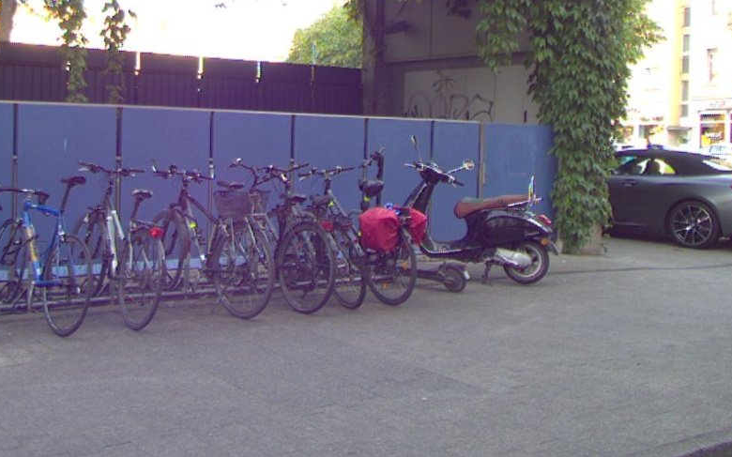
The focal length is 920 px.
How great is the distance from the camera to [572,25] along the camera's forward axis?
12.2 meters

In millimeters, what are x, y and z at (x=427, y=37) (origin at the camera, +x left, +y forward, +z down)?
(-916, 14151, -2796)

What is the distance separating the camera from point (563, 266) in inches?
416

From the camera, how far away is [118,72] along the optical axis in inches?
484

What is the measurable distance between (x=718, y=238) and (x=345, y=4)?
655 cm

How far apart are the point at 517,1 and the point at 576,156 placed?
2055mm

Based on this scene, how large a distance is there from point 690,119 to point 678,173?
54.2 metres

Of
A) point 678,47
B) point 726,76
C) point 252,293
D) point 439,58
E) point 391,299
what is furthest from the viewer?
point 678,47

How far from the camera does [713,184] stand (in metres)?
14.2

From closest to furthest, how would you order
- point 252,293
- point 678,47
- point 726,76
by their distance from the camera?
point 252,293 → point 726,76 → point 678,47

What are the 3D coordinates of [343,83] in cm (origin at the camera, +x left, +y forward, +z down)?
(37, 1499, -226)

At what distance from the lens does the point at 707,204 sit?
14158mm

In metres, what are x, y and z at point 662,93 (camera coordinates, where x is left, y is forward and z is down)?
(-20.45, 68.26, -9.25)

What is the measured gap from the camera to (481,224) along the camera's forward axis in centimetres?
950

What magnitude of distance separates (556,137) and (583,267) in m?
2.42

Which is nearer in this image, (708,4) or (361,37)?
(361,37)

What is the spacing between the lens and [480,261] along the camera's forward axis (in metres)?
9.65

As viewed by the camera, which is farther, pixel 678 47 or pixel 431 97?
pixel 678 47

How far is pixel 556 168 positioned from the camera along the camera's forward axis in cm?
1233

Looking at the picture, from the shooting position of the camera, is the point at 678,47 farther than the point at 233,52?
Yes

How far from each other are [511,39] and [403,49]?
328cm

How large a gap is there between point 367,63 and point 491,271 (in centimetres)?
613

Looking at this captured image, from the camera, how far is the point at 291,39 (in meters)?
46.5
